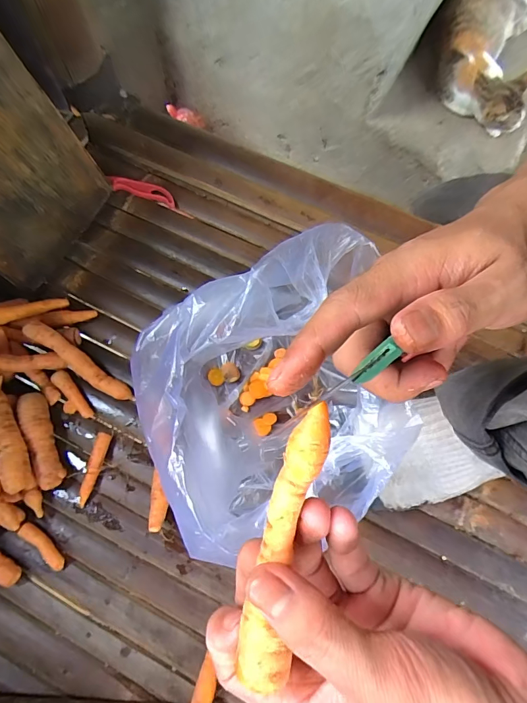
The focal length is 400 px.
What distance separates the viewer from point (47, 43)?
42.4 cm

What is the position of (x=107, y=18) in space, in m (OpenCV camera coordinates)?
(-0.338, -0.719, 0.867)

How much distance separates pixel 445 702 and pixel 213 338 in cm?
22.2

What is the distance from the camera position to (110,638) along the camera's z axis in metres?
0.333

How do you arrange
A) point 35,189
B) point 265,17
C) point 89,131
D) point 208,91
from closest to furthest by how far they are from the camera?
point 35,189, point 89,131, point 265,17, point 208,91

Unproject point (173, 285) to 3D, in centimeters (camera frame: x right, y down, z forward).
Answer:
(-9.9, -7.2, 44.1)

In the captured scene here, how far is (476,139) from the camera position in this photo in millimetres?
883

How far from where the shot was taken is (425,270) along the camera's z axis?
0.162 metres

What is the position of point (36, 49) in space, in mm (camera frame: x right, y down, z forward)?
(-238, -316, 421)

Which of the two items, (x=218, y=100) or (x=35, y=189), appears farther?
(x=218, y=100)

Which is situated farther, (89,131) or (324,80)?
(324,80)

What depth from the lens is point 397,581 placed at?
187 mm

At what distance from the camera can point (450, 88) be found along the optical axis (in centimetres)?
84.7

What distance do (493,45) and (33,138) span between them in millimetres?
962

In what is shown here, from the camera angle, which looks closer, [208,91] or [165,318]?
[165,318]

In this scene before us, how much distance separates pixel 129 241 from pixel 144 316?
3.77 inches

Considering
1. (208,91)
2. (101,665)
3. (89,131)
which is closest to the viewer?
(101,665)

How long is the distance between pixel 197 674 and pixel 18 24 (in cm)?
61.3

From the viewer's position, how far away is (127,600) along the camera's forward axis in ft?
1.120

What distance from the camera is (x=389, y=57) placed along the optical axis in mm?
746

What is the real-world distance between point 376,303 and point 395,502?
256mm

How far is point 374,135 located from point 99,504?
0.887m

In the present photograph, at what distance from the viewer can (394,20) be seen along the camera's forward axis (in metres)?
0.706
